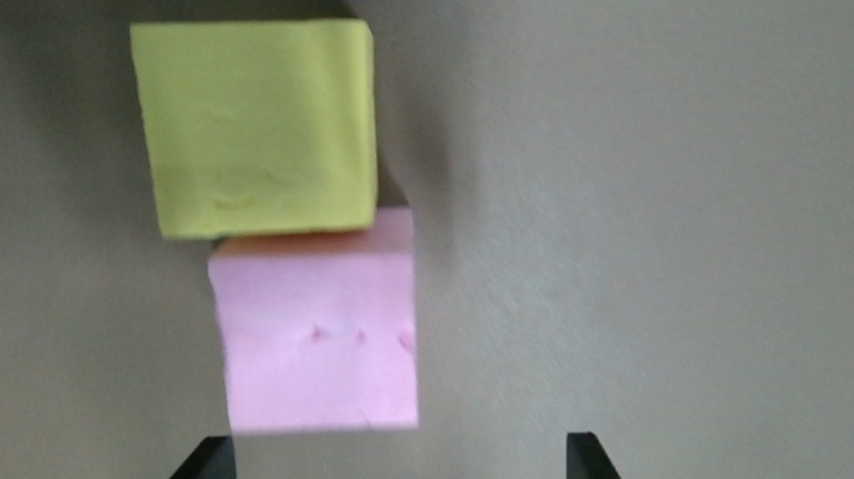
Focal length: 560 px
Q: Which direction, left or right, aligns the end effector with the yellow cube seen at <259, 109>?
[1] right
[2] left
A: 2
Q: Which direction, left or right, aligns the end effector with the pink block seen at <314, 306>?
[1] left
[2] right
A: 1
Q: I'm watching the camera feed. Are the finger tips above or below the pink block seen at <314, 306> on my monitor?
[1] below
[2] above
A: 1
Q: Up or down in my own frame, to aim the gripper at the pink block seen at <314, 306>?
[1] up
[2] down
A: 1
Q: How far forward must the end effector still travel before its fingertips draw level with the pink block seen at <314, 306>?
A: 1.0 centimeters.
